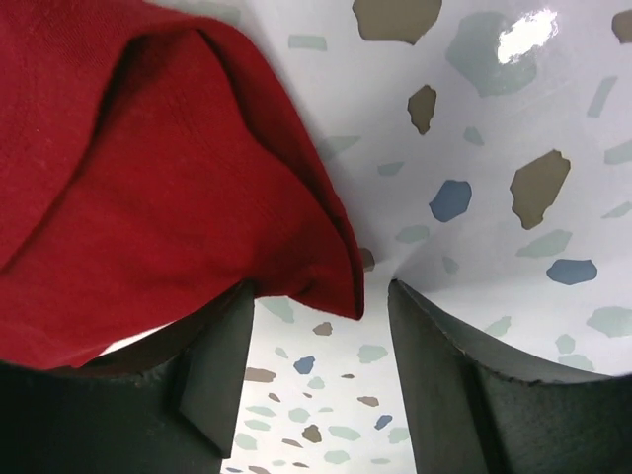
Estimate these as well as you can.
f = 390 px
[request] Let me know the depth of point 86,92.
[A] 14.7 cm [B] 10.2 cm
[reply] [B] 10.2 cm
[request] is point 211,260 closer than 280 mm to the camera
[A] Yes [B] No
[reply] [A] Yes
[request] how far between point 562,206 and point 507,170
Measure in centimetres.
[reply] 2.2 cm.
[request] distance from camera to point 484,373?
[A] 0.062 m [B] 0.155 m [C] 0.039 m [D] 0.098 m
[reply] [A] 0.062 m
